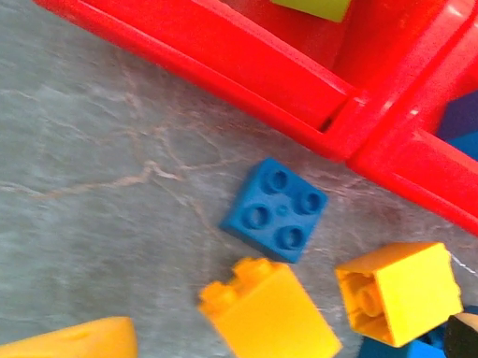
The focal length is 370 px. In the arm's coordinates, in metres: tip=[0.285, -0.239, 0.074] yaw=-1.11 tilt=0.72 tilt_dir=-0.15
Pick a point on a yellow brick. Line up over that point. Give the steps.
Yellow brick: at (268, 343)
Going straight down, the gripper lands at: (246, 314)
Offset right in the image ≈ 0.008 m
Offset up in the image ≈ -0.011 m
Image right, in the arm's axes = (cos(yaw), sin(yaw)) = (cos(-1.11), sin(-1.11)) = (0.445, -0.896)
Image up, in the arm's axes = (-sin(yaw), cos(yaw)) = (0.896, 0.445)
Move = offset right × image right + offset up × image up = 0.008 × (0.445, -0.896) + (-0.011) × (0.896, 0.445) = (-0.006, -0.012) m
Goal = tip + move = (0.285, -0.239) + (-0.006, -0.012) = (0.279, -0.251) m
Length of the move = √((-0.006)² + (-0.012)²) = 0.013 m
Lined up to begin with (within 0.02 m)? 0.013 < 0.02, so yes
